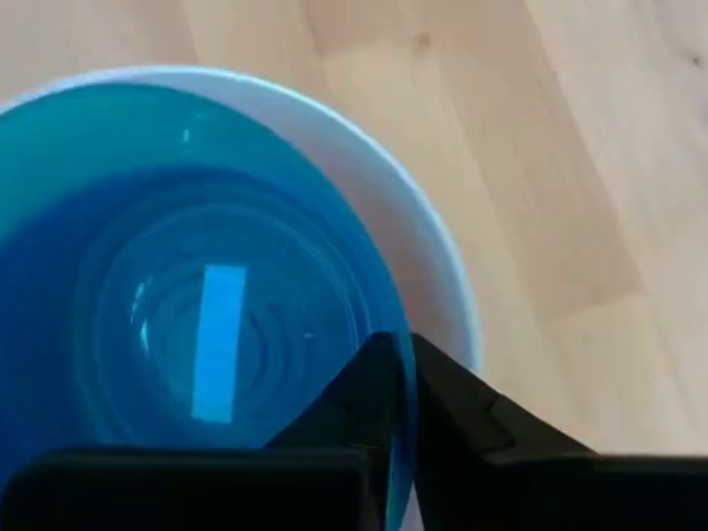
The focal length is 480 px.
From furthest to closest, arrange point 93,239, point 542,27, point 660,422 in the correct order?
1. point 542,27
2. point 660,422
3. point 93,239

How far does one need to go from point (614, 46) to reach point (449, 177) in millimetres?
100

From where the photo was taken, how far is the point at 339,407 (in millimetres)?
68

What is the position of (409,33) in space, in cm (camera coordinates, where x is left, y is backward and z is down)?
(-2.3, -20.2, -9.8)

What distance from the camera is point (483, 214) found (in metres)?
0.19

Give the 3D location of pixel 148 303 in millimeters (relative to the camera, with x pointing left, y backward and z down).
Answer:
(60, -138, 11)

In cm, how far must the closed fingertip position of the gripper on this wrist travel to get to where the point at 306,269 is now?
4.0

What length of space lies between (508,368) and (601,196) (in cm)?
8.1

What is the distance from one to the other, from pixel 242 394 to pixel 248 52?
5.39 inches

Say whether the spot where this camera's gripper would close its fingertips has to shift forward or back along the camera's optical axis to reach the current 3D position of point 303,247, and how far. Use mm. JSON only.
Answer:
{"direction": "forward", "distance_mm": 26}

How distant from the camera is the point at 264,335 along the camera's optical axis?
137 mm

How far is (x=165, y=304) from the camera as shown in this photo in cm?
13.8

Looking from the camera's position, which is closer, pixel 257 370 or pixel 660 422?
pixel 257 370

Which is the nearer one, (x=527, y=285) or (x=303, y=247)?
(x=303, y=247)

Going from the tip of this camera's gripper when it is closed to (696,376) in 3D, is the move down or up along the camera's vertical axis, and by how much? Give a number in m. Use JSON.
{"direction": "down", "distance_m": 0.023}

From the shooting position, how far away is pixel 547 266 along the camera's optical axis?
7.40 inches

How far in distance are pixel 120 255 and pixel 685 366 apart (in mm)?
207

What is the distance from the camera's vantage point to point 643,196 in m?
0.20

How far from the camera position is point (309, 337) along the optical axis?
13.6 centimetres

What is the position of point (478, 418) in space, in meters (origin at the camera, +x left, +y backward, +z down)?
(-0.017, -0.066, 0.021)

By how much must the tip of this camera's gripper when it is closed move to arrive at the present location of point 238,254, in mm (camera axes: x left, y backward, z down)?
(42, -27, -23)

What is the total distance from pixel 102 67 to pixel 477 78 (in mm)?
152

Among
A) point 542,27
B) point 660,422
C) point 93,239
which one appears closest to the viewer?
point 93,239

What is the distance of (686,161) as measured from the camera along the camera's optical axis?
20.2 cm

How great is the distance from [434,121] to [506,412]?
15.0 centimetres

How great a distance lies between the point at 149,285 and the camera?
13.7 cm
